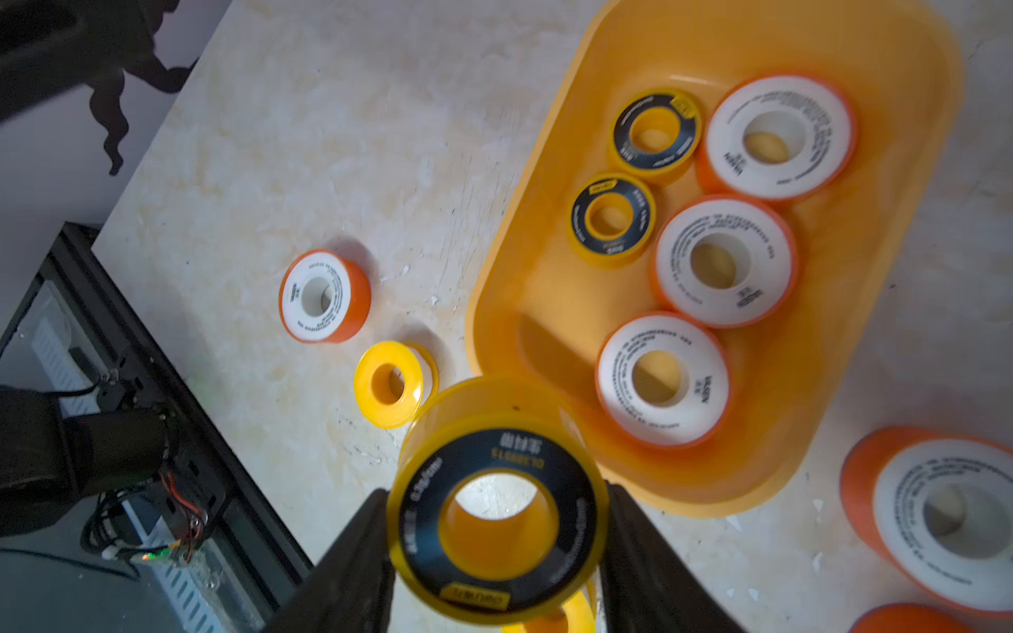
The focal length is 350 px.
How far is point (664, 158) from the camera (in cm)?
22.4
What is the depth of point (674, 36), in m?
0.215
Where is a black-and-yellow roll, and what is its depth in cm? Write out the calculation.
Pixel: (494, 572)
Endpoints: (388, 500), (607, 500)
Apparent size = 607 - 388 = 219 px
True size ≈ 5.0 cm
Distance from the camera = focal length * true size / apparent size = 350 * 5.0 / 219 = 8.0 cm
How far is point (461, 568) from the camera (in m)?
0.085
